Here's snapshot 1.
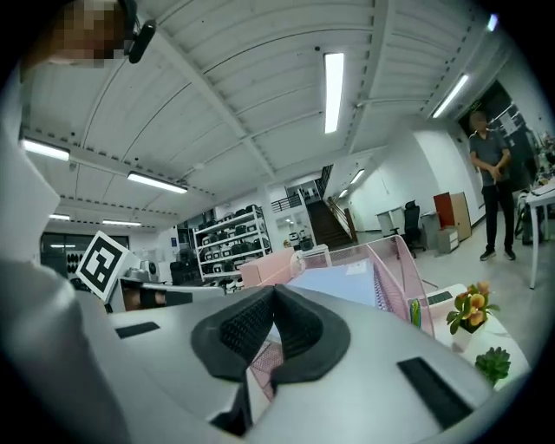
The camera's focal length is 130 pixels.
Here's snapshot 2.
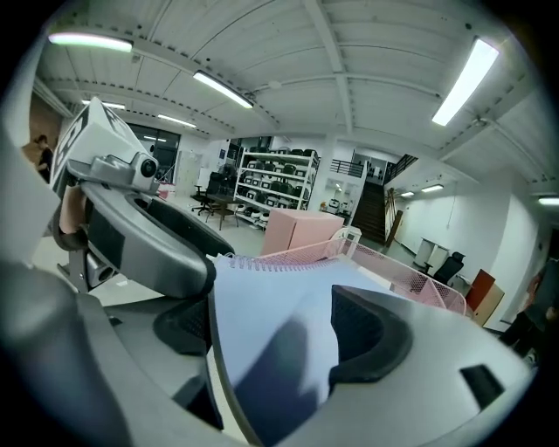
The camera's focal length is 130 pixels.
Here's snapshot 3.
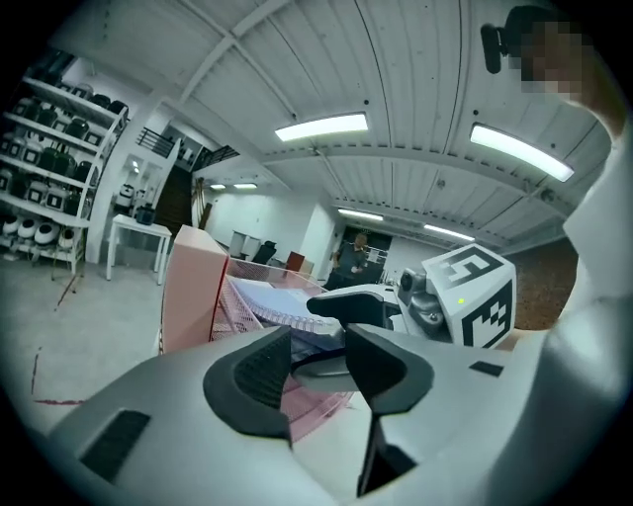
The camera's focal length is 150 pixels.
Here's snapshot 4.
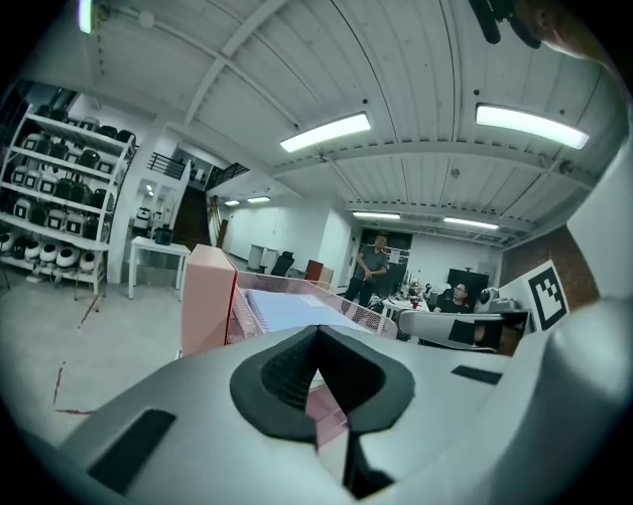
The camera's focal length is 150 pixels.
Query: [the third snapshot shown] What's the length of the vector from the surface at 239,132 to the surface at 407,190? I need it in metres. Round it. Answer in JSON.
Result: {"result_m": 3.6}
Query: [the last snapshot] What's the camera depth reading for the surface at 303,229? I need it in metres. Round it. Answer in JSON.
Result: {"result_m": 4.1}
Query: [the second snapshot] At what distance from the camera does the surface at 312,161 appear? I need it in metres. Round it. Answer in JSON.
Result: {"result_m": 2.5}
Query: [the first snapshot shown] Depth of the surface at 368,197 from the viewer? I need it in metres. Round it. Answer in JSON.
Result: {"result_m": 4.4}
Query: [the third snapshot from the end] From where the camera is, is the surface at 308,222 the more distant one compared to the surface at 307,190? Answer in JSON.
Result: {"result": false}
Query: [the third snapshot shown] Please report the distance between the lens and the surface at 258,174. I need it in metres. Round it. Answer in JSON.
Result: {"result_m": 4.0}
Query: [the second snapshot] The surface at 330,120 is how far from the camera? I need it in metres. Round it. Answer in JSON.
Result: {"result_m": 2.4}
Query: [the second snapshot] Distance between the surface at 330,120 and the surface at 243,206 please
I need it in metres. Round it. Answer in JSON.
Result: {"result_m": 3.4}
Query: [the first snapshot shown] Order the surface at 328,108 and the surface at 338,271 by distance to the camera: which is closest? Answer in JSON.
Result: {"result": "surface at 338,271"}
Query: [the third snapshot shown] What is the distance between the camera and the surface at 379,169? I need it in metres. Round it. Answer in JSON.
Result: {"result_m": 2.4}
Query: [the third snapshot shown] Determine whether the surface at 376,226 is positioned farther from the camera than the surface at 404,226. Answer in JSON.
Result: {"result": true}
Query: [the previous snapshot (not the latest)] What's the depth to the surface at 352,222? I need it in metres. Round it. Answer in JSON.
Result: {"result_m": 5.2}
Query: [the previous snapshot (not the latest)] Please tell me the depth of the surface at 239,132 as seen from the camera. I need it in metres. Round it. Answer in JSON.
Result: {"result_m": 2.3}
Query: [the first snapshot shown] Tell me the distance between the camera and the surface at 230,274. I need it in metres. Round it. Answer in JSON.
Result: {"result_m": 3.3}
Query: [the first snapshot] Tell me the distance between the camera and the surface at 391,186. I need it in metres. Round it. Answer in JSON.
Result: {"result_m": 3.0}
